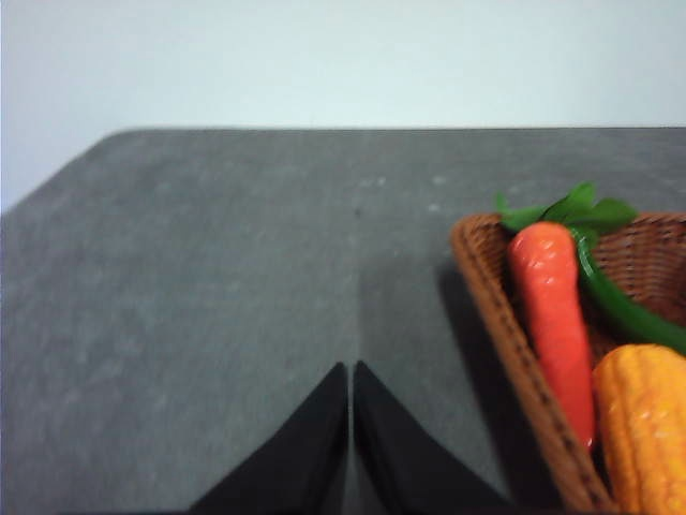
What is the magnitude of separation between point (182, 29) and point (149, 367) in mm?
523

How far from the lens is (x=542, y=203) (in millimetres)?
518

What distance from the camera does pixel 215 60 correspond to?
2.229 feet

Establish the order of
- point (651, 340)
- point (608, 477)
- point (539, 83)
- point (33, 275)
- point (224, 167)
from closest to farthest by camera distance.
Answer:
point (608, 477) → point (651, 340) → point (33, 275) → point (224, 167) → point (539, 83)

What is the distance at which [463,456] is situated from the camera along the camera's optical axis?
25.2 centimetres

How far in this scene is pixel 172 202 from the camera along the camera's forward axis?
506 mm

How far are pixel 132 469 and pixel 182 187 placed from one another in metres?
0.357

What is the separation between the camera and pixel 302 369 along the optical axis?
0.305 meters

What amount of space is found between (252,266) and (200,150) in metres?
0.311

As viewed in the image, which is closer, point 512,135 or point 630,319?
point 630,319

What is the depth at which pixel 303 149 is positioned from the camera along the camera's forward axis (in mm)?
657

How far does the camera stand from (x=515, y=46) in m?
0.678

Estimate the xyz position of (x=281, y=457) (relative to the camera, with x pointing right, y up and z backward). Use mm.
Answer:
(-13, -33, -81)

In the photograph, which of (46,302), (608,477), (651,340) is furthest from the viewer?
(46,302)

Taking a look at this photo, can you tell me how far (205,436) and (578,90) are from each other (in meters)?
0.693

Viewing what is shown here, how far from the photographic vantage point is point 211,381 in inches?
11.63

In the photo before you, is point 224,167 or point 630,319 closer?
point 630,319

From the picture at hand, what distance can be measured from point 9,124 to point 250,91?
36.4 cm

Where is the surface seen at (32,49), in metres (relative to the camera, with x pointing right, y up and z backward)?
(-0.444, 0.283, -0.666)

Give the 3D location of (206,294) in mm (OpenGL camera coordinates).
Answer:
(-114, -29, -370)

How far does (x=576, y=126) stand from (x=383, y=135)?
297 mm

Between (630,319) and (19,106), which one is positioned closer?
(630,319)

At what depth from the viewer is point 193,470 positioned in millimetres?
244
